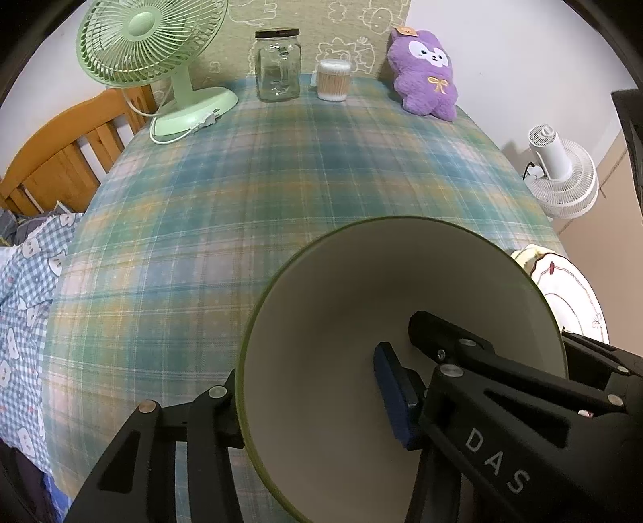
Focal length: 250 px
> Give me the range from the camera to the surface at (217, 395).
0.072 metres
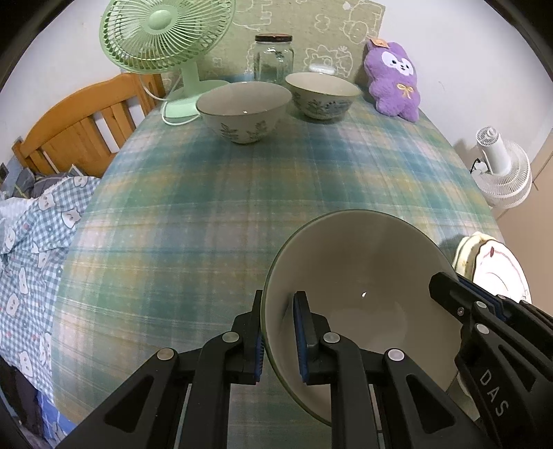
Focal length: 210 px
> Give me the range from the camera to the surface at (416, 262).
0.123 metres
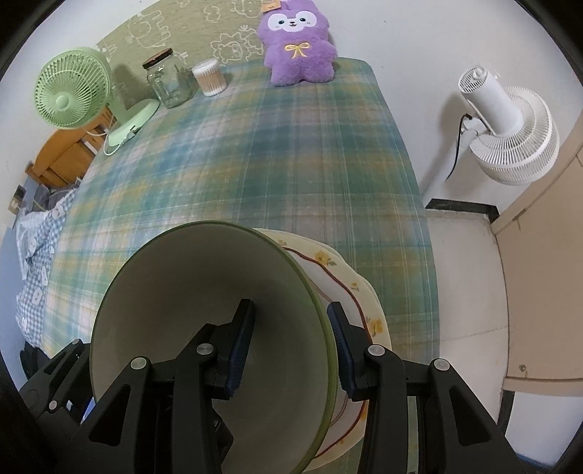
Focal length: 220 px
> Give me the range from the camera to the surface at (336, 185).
0.239 metres
